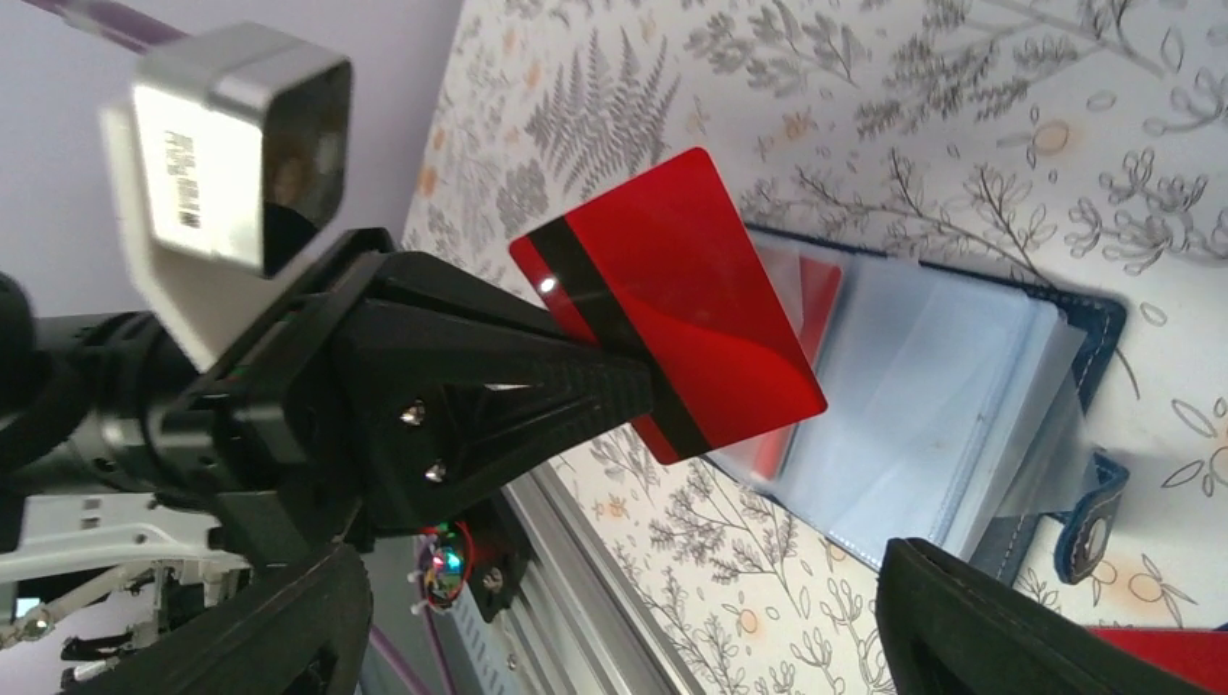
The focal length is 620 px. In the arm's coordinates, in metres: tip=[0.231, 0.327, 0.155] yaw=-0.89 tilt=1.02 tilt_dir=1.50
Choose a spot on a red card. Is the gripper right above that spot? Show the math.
Red card: at (642, 268)
Spot straight below the gripper: (994, 519)
Offset right in the image ~ -0.034 m
Offset up in the image ~ 0.063 m
Image right, in the arm's axes = (cos(yaw), sin(yaw)) = (cos(-0.89), sin(-0.89)) = (0.629, -0.777)
Image up, in the arm's axes = (-sin(yaw), cos(yaw)) = (0.777, 0.629)
Move = offset right * image right + offset up * image up = -0.034 * (0.629, -0.777) + 0.063 * (0.777, 0.629) = (0.028, 0.066) m
Target = tip + move = (0.231, 0.327) + (0.028, 0.066) = (0.259, 0.393) m
Length of the move = sqrt(0.028**2 + 0.066**2) = 0.072 m
Lined up (within 0.02 m)? 0.072 >= 0.02, so no
